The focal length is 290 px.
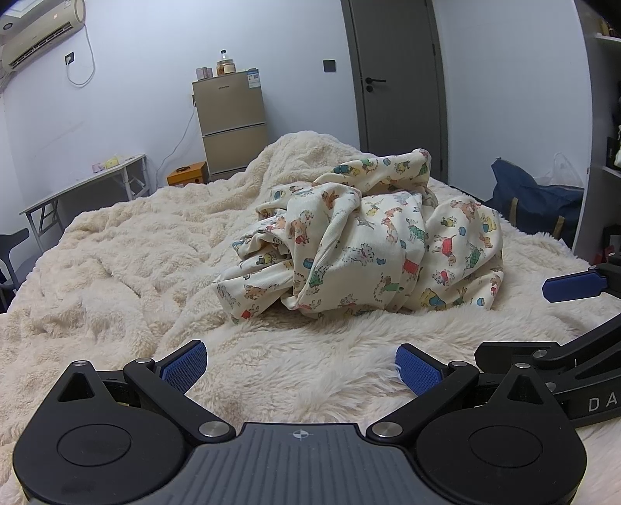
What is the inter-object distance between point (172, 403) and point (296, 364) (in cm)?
10.4

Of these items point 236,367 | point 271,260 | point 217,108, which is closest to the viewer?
point 236,367

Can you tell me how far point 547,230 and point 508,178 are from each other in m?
0.319

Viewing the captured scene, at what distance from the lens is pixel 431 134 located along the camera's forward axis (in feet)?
6.892

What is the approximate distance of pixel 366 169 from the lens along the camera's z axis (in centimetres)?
26.8

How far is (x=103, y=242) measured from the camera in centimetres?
82.2

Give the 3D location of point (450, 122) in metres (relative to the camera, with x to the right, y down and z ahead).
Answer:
(1.244, -1.319, 2.016)

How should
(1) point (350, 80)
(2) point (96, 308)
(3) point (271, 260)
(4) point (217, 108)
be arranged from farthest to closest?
(1) point (350, 80) → (4) point (217, 108) → (2) point (96, 308) → (3) point (271, 260)

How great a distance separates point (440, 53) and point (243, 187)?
2.252 meters

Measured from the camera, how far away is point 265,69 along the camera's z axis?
1.681 meters

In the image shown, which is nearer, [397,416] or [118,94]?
[397,416]

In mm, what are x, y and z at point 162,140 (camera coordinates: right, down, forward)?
(-1020, -992, 1784)

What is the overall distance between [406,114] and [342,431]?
8.110ft

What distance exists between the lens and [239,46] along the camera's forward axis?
1.554 m

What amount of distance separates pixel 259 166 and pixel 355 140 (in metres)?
1.536

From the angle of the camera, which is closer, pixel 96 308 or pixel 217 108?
pixel 96 308

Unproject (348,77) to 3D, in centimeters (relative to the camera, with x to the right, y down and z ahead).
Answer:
(33.2, -148.8, 180.4)

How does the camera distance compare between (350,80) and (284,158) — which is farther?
(350,80)

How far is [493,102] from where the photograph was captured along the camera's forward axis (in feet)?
4.869

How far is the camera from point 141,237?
75.0cm

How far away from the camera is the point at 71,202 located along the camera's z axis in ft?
5.460

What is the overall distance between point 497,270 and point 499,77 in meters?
2.099

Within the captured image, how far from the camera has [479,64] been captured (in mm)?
1422
